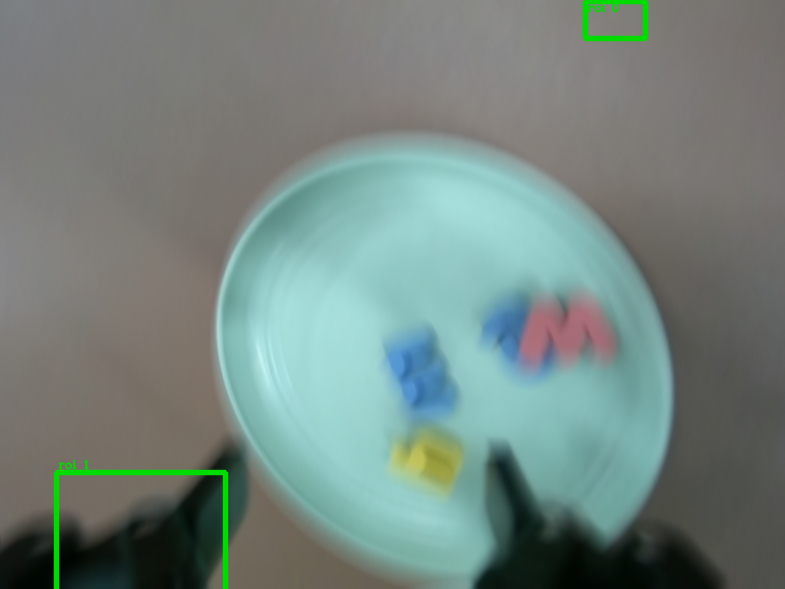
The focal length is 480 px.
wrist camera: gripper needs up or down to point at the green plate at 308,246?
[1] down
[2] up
[2] up
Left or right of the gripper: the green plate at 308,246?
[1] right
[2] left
[2] left
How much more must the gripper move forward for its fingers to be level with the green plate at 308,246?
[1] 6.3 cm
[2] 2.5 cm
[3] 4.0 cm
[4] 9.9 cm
[1] 6.3 cm
